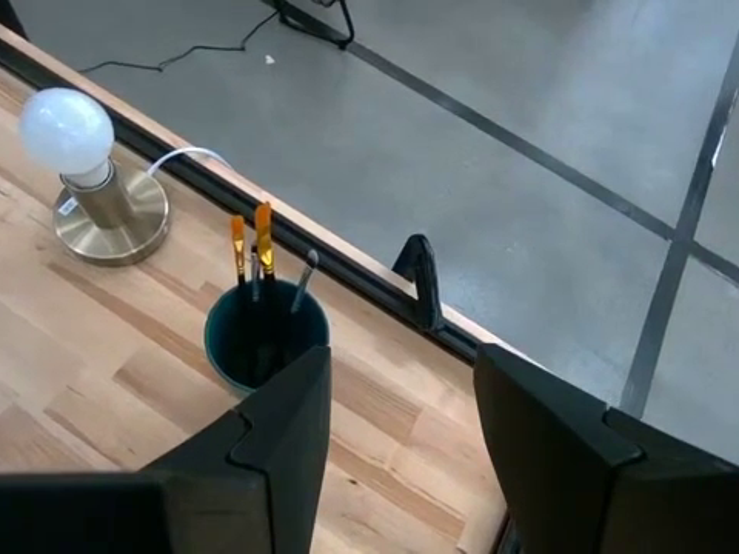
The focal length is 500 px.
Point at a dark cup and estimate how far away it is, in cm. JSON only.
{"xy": [256, 336], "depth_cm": 35.9}
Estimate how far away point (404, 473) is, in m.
0.411
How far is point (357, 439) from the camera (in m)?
0.416
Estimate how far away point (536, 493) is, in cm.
7.7
